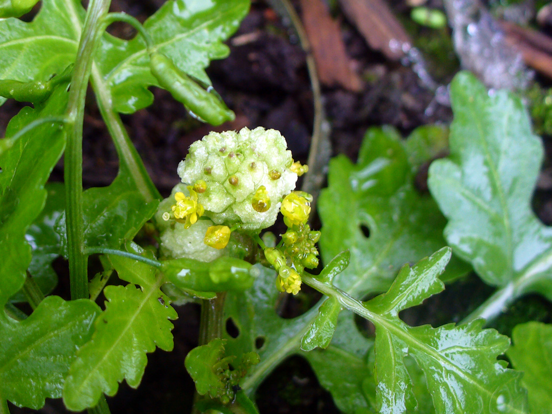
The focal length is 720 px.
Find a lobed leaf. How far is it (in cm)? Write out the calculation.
Location: (122, 337)
Opposite edges: (79, 409), (158, 274)
Apparent span = sqrt((158 - 79)**2 + (409 - 274)**2) = 156 px
Physical span ~ 1.6 cm
Depth = focal length * physical span / apparent span = 720 * 1.6 / 156 = 7.4 cm
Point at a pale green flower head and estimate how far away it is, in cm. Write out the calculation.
Location: (241, 175)
Opposite edges: (179, 164), (295, 185)
Apparent span = sqrt((295 - 179)**2 + (185 - 164)**2) = 118 px
Physical span ~ 1.2 cm
Depth = focal length * physical span / apparent span = 720 * 1.2 / 118 = 7.3 cm
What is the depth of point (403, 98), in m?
0.130
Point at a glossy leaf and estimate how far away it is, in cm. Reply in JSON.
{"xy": [440, 360], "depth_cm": 8.2}
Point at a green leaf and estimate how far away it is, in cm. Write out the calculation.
Location: (379, 212)
Opposite edges: (369, 293), (388, 129)
Apparent span = sqrt((388 - 369)**2 + (293 - 129)**2) = 165 px
Physical span ~ 2.5 cm
Depth = focal length * physical span / apparent span = 720 * 2.5 / 165 = 10.9 cm
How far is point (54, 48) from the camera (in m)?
0.092
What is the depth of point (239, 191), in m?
0.075
